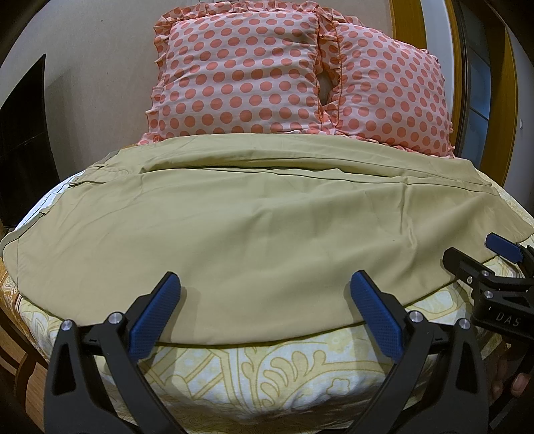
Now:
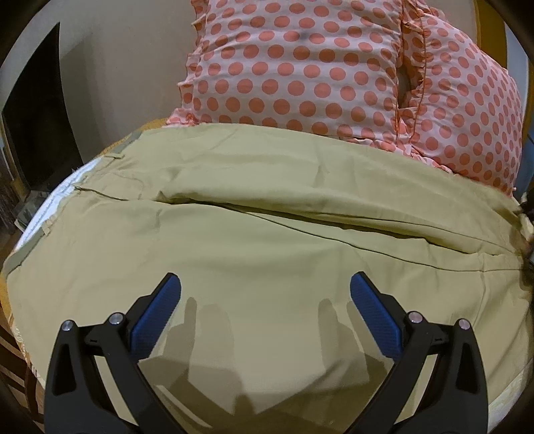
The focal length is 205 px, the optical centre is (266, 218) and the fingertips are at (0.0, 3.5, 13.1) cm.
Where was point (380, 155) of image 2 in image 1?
[306, 136]
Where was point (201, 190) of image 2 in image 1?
[171, 160]
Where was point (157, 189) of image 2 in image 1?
[139, 168]
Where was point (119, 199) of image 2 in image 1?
[110, 180]
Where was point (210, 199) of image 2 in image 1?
[178, 164]
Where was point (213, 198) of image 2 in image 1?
[180, 163]
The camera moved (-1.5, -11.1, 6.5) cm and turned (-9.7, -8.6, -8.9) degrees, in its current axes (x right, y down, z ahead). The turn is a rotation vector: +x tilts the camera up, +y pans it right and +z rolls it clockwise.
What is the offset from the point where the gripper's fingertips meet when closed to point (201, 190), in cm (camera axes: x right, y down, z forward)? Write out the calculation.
Same point in image 1: (171, 160)
Lens distortion: too large to triangulate
Depth ≈ 18.1 cm
Right of the camera ≈ -6.0 cm
Down from the camera ≈ -2.5 cm
Offset = (right, down, depth) - fingertips = (-6.0, -2.5, 18.1) - (0.0, 3.5, 13.1) = (-6.0, -6.0, 5.0) cm
Would closing now pinch that exact spot? no
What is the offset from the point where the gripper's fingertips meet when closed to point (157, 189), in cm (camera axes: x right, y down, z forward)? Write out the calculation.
Same point in image 1: (139, 168)
Lens distortion: too large to triangulate
Depth ≈ 19.7 cm
Right of the camera ≈ -11.7 cm
Down from the camera ≈ -3.1 cm
Offset = (right, down, depth) - fingertips = (-11.7, -3.1, 19.7) - (0.0, 3.5, 13.1) = (-11.7, -6.6, 6.6) cm
Would closing now pinch that exact spot? no
